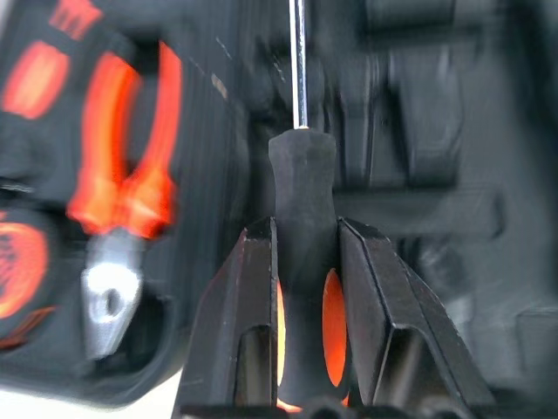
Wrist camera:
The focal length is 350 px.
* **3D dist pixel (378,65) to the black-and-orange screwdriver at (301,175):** 6.6 cm
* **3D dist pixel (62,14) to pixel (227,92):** 10.6 cm
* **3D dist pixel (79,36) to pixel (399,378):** 19.5 cm
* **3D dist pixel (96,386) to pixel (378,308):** 10.4 cm
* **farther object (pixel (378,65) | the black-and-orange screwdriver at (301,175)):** pixel (378,65)
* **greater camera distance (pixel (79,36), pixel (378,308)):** pixel (79,36)
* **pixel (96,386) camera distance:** 11.5 cm
